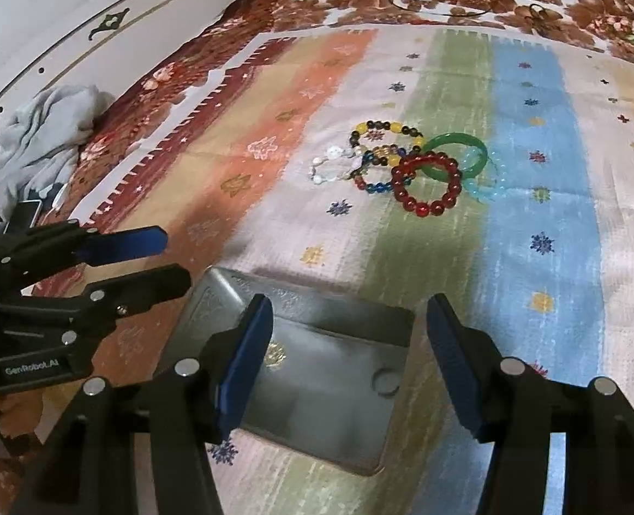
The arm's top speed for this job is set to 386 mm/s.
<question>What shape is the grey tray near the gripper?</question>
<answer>Rectangular with rounded corners</answer>
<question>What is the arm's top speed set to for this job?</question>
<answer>The arm's top speed is set to 386 mm/s.</answer>
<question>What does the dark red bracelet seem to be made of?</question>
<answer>Round, shiny beads</answer>
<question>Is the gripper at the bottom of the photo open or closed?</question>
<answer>The gripper is open.</answer>
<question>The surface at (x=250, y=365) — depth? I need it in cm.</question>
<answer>9.5 cm</answer>
